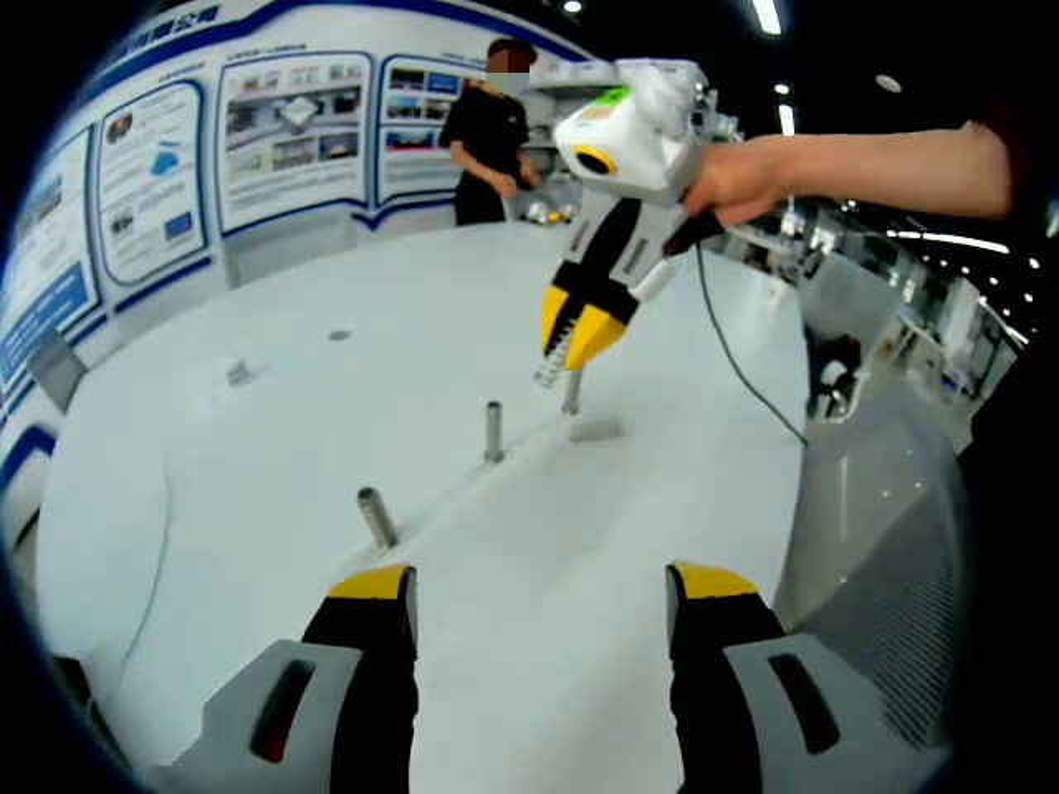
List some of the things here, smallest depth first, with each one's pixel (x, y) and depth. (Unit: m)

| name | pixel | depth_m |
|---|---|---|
| metal cylinder | [371, 505] | 0.192 |
| metal cylinder | [493, 452] | 0.294 |
| metal cylinder | [575, 377] | 0.336 |

